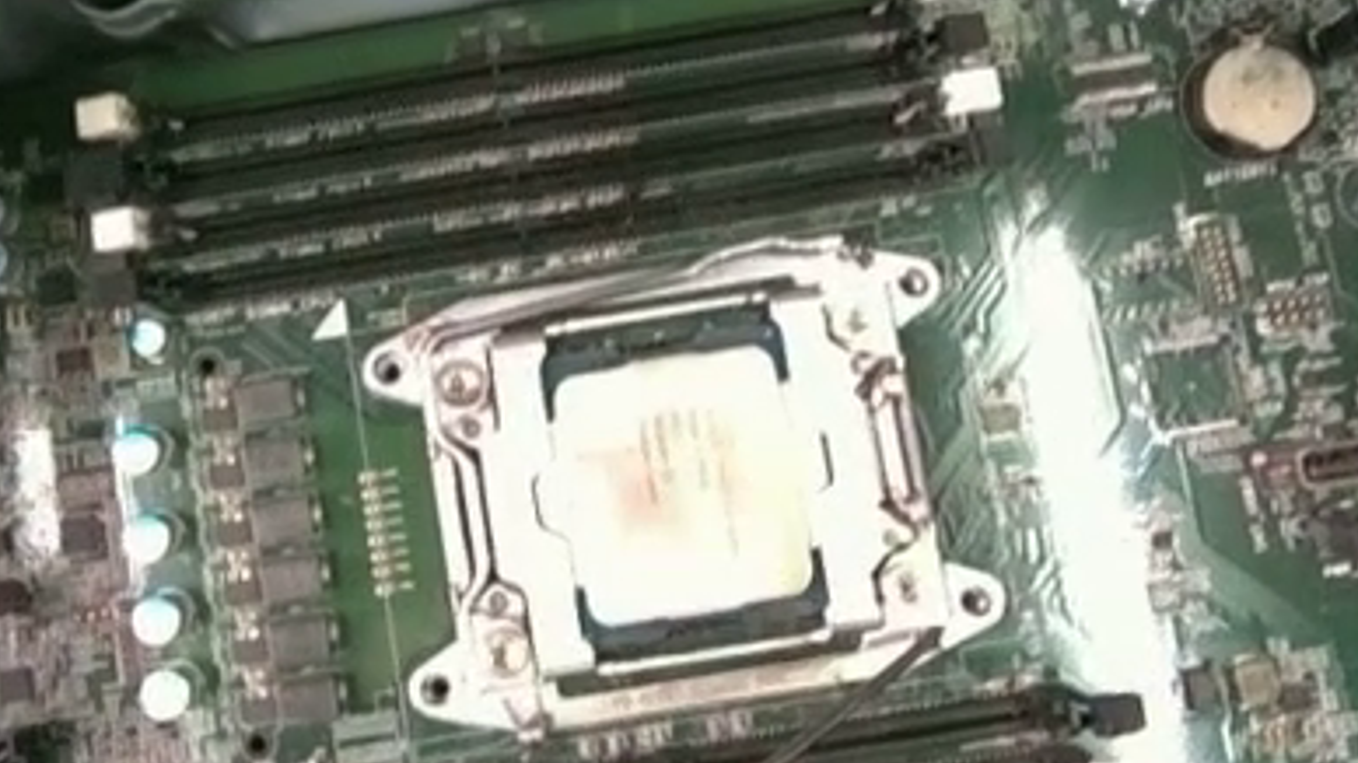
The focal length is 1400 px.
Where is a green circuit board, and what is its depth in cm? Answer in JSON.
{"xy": [1202, 404], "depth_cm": 24.3}
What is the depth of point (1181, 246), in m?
0.247
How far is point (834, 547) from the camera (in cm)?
23.4
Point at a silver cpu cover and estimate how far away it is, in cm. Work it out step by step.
Position in the image: (673, 453)
Opposite edges: (446, 532), (914, 441)
Span in pixels = sqrt((914 - 446)^2 + (532 - 441)^2) = 477 px
Actual span: about 8.2 cm
Distance from the camera = focal length * actual span / span in pixels = 1400 * 8.2 / 477 = 24.1 cm
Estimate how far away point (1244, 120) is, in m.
0.243
